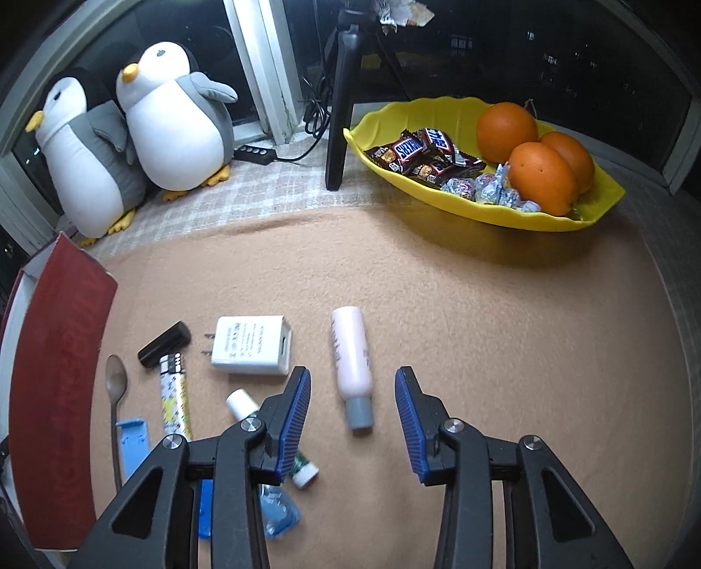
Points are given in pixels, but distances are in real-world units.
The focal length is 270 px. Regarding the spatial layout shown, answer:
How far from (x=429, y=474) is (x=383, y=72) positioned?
400mm

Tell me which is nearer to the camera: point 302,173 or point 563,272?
point 563,272

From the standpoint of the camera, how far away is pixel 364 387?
0.478ft

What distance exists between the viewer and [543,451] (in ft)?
0.19

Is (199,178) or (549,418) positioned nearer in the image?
(549,418)

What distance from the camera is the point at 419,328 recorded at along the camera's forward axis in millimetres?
175

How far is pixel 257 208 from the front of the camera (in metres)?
0.25

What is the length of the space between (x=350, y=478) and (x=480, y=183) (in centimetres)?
25.1

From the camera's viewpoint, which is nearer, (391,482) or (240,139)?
(391,482)

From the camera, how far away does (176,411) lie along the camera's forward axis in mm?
151

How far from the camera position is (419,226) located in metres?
0.21

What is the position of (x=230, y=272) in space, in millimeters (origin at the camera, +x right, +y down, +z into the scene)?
(-103, -27, 212)

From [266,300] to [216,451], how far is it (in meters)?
0.14

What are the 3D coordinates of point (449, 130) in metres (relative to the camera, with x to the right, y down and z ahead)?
(0.116, -0.206, 0.257)

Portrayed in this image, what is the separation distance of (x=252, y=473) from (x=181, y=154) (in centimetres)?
31.6

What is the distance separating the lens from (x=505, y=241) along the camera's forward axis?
201mm

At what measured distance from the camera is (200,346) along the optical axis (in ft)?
0.60
